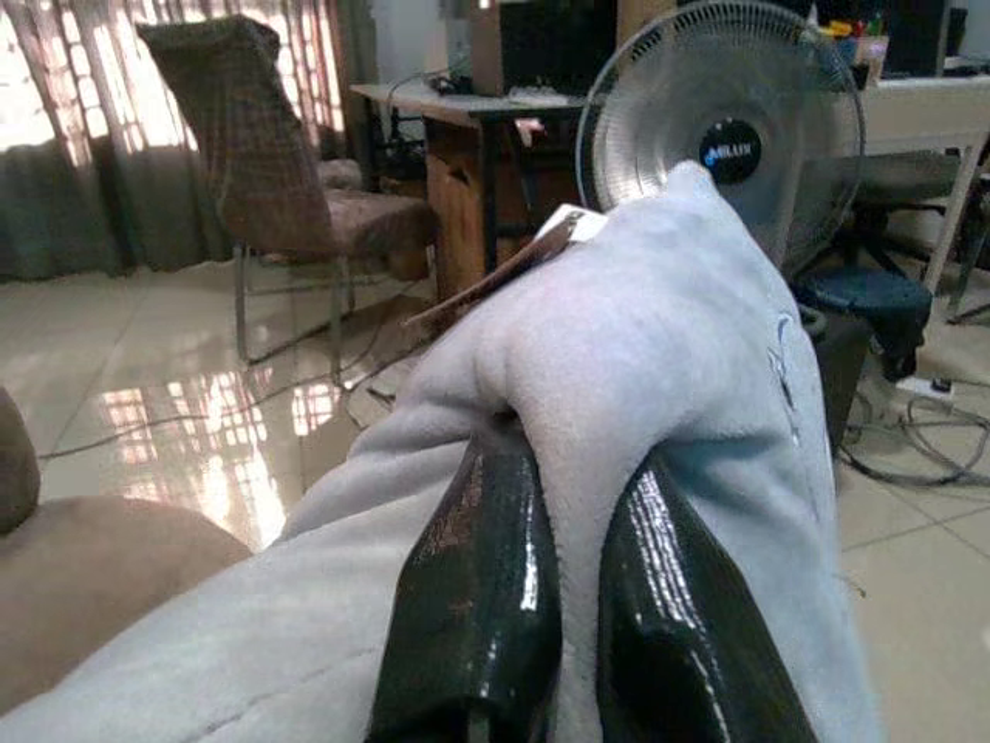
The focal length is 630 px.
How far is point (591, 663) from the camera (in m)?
0.066
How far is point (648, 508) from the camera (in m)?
0.066
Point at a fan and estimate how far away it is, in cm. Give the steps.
Position in the image: (733, 85)
Edge pixels: (598, 78), (860, 167)
Apparent size = sqrt((860 - 598)^2 + (167 - 78)^2) = 277 px
Physical size ≈ 43.2 cm
Depth = focal length * physical size / apparent size = 630 * 43.2 / 277 = 98.3 cm
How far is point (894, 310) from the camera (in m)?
1.204
